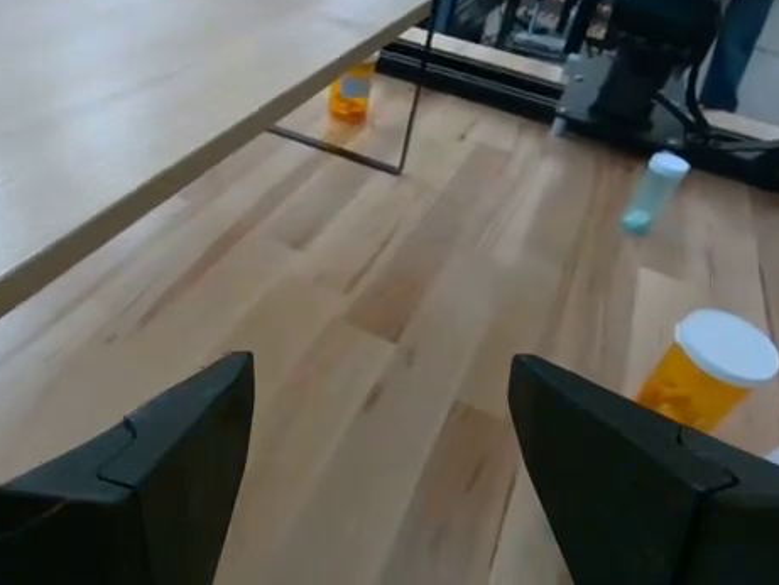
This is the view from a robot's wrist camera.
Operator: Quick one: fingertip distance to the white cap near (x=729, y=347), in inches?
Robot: about 9 in
